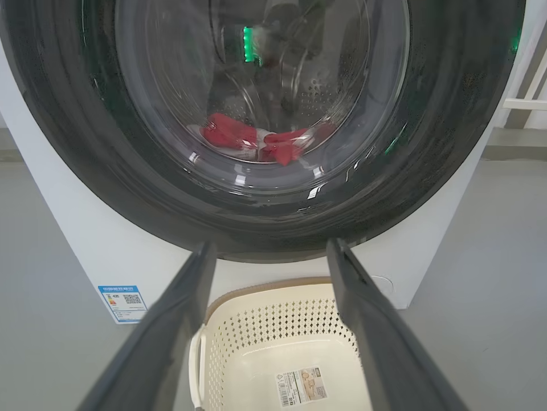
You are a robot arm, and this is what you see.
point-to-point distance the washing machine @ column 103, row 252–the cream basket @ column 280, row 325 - 30.3 cm
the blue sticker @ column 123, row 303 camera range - 46.3 cm
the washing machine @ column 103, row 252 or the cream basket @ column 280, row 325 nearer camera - The washing machine
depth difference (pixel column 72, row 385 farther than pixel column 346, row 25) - 14.5 cm
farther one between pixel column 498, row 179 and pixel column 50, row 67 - Pixel column 498, row 179
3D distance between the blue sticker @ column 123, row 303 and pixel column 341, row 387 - 37.5 cm
